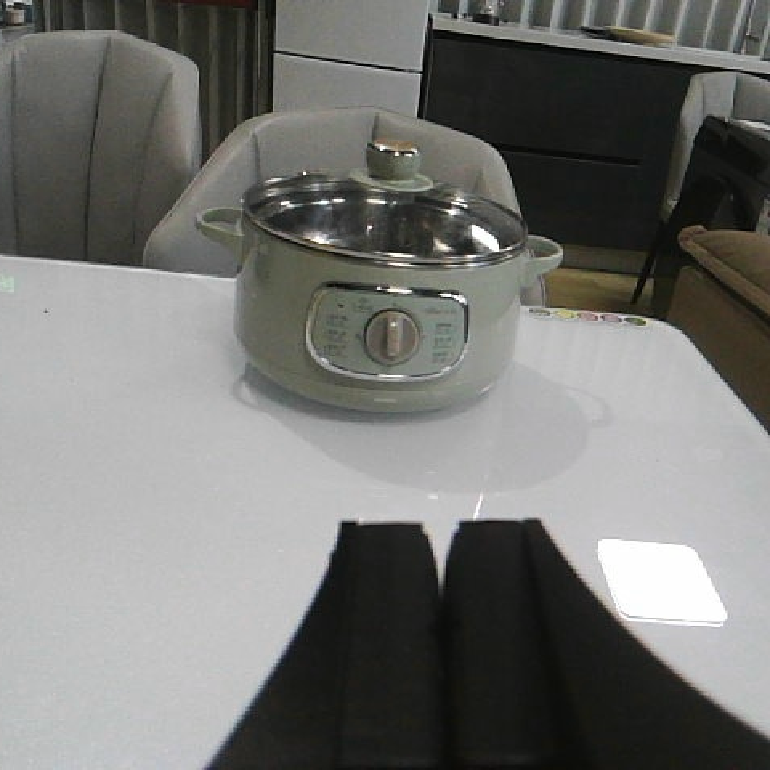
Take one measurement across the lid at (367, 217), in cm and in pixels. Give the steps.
Physical span ≈ 22.8 cm
Edges: (243, 203), (525, 236)
Span in the image = sqrt((525 - 243)^2 + (236 - 203)^2) = 284 px
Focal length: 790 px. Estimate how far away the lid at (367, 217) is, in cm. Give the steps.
Depth = focal length * physical span / span in the image = 790 * 22.8 / 284 = 63.4 cm
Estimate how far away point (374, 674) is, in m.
0.08
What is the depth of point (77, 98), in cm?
137.9
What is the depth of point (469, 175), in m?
1.00
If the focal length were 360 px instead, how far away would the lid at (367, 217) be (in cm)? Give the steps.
Depth = focal length * physical span / span in the image = 360 * 22.8 / 284 = 28.9 cm
